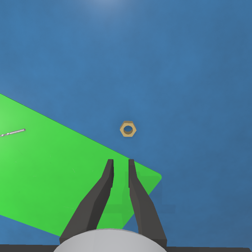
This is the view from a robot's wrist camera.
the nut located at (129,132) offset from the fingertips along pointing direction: 12cm
